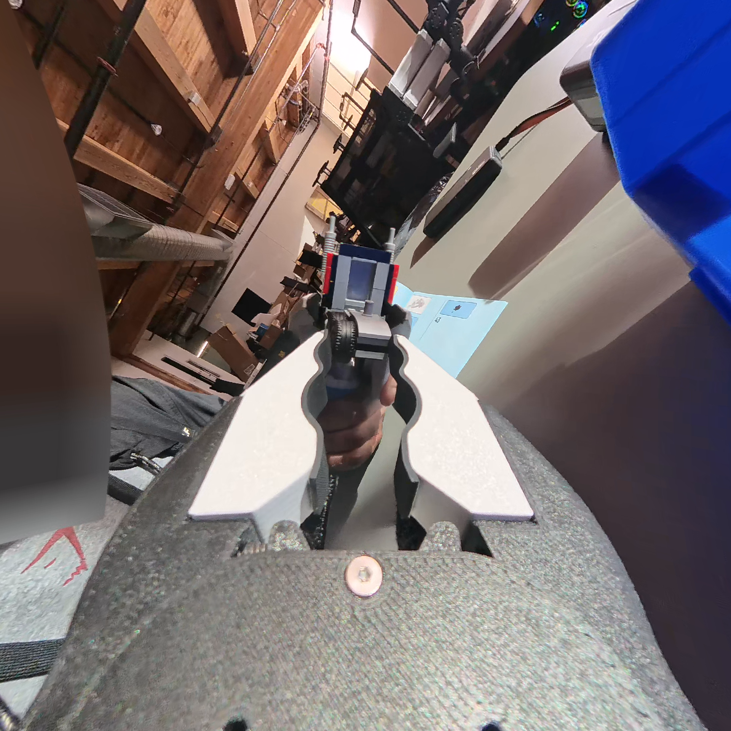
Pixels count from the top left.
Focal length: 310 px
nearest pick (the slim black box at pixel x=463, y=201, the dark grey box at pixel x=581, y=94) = the dark grey box
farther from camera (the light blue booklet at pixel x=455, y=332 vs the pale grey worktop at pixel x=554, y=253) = the light blue booklet
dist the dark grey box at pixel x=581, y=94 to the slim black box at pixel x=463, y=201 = 20 centimeters
